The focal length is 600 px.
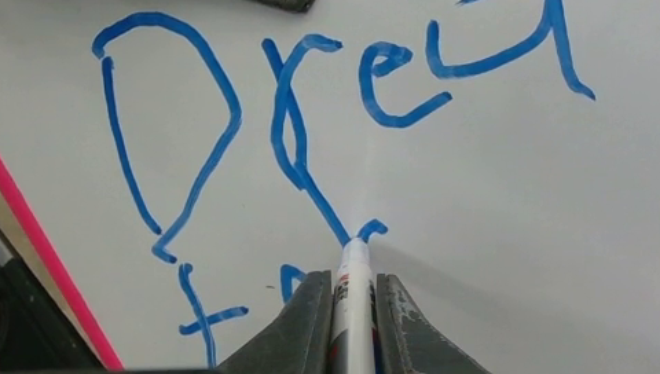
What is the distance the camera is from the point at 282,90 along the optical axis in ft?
0.56

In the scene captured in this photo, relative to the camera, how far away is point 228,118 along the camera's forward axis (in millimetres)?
175

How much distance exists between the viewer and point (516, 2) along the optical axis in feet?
0.51

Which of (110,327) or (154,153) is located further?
(110,327)

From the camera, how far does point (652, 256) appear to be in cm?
17.6

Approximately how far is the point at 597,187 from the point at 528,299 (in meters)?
0.04

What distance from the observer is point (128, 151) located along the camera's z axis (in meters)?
0.18

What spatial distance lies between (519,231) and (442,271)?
2.7 cm

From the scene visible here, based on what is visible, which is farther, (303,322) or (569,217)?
(569,217)

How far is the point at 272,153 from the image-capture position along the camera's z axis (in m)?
0.18

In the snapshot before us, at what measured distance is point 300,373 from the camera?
8.5cm

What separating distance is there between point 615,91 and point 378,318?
98 millimetres

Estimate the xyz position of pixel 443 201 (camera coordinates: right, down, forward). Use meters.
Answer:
(0.034, 0.004, 0.177)

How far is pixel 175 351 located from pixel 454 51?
0.14 metres

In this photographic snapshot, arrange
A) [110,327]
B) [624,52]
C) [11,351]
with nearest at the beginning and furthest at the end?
1. [624,52]
2. [110,327]
3. [11,351]

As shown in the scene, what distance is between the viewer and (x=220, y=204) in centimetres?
18.6

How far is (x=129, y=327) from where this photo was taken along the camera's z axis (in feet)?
0.68

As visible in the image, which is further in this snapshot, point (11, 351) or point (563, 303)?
point (11, 351)

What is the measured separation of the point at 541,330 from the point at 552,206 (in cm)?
4.4

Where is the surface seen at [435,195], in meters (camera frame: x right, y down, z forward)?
(0.032, 0.003, 0.177)

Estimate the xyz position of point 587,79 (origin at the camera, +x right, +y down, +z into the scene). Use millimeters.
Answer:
(71, -30, 159)

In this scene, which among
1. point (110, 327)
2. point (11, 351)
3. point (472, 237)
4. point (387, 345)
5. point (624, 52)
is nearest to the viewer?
point (387, 345)
